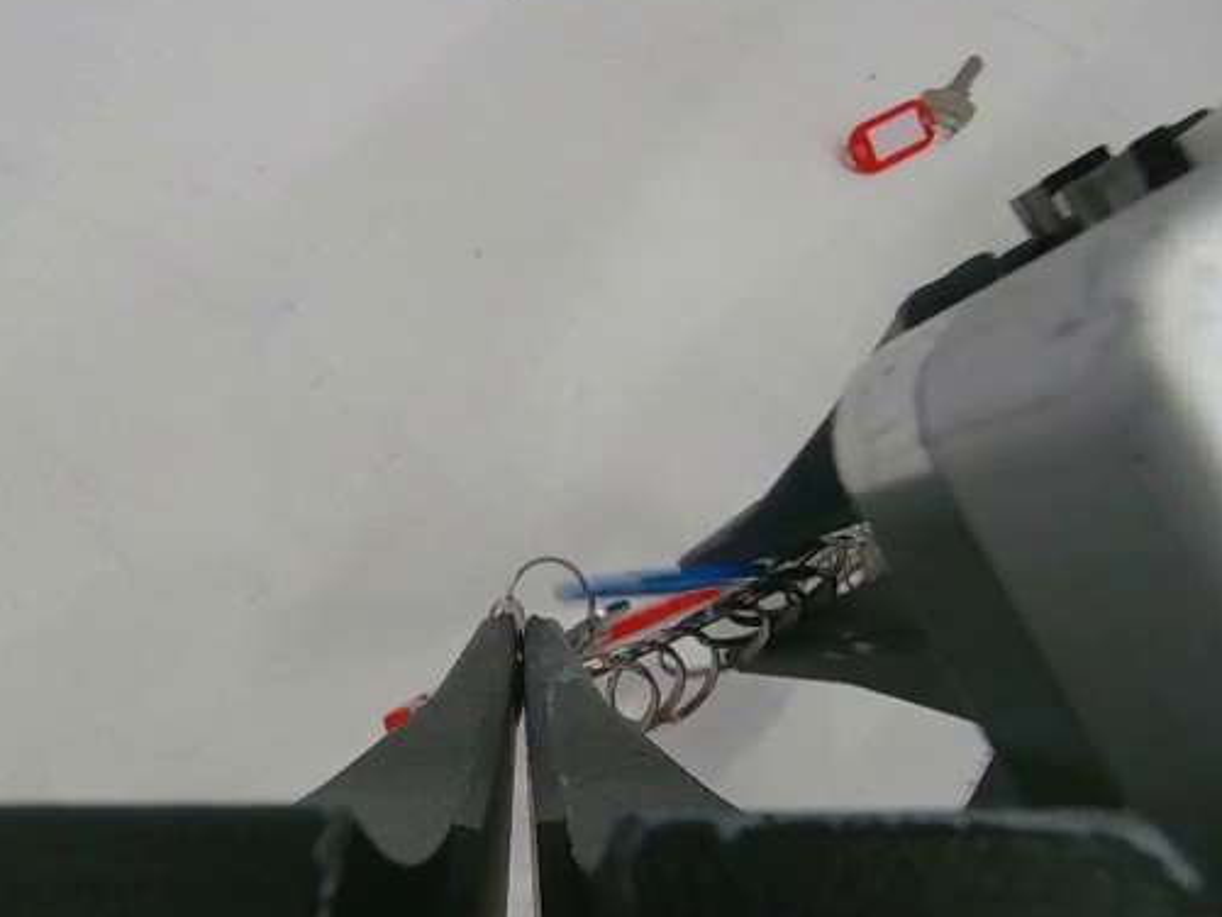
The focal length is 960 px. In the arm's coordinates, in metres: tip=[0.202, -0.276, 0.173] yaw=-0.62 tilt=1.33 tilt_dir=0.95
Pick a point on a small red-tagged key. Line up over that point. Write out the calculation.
Small red-tagged key: at (901, 132)
Spot straight below the gripper: (507, 809)
Offset right in the picture ≈ 0.169 m
Offset up in the picture ≈ 0.289 m
Picture right, in the arm's axes = (cos(yaw), sin(yaw)) = (cos(-0.62), sin(-0.62)) = (0.814, -0.581)
Picture up, in the arm's axes = (-sin(yaw), cos(yaw)) = (0.581, 0.814)
Move = offset right * picture right + offset up * picture up = 0.169 * (0.814, -0.581) + 0.289 * (0.581, 0.814) = (0.305, 0.137) m
Goal = tip + move = (0.202, -0.276) + (0.305, 0.137) = (0.507, -0.139) m
Distance to move = sqrt(0.305^2 + 0.137^2) = 0.334 m
Lined up before moving (within 0.02 m)? 0.334 >= 0.02, so no
